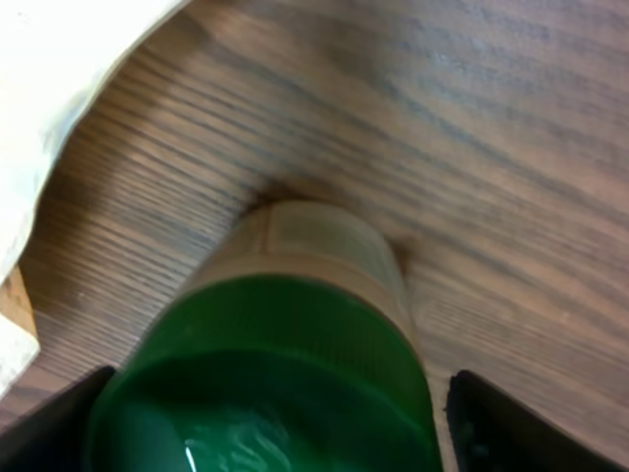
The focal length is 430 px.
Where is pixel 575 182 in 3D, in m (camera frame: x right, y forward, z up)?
(0.080, 0.133, 0.016)

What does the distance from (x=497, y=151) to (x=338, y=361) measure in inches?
3.77

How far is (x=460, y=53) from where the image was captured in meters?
0.12

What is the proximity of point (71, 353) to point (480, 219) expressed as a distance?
0.17 m

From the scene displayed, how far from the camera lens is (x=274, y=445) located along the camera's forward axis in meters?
0.06

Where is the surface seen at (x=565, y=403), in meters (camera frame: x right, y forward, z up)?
(0.092, 0.159, -0.061)

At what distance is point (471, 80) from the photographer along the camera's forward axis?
0.413 ft

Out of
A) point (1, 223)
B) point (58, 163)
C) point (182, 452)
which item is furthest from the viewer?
point (58, 163)

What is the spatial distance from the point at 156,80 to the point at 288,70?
0.140ft

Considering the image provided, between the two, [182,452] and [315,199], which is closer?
[182,452]

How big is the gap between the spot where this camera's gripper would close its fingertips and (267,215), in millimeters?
57

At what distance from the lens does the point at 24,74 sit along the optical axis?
0.330ft

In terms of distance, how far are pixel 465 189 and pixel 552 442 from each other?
0.283 ft

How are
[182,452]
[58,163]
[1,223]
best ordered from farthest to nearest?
[58,163], [1,223], [182,452]

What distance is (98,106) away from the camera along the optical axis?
5.40 inches

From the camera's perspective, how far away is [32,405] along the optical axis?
0.18 metres

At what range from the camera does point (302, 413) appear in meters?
0.06

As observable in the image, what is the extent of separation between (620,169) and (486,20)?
60 millimetres

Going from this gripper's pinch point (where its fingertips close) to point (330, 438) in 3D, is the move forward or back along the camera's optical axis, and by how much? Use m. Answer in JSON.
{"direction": "back", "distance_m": 0.032}

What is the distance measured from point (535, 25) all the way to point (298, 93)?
0.226 feet

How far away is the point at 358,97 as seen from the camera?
13.0cm

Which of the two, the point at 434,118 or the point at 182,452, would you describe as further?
the point at 434,118

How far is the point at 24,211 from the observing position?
0.381 feet

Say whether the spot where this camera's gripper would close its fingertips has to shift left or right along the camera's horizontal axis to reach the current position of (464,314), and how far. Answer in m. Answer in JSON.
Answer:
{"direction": "right", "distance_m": 0.057}

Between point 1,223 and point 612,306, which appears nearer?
point 1,223

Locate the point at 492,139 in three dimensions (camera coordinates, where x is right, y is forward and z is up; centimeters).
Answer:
(5.4, 13.1, 2.9)

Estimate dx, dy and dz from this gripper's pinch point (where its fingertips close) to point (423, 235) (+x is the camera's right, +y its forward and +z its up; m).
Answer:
(0.040, 0.048, 0.035)
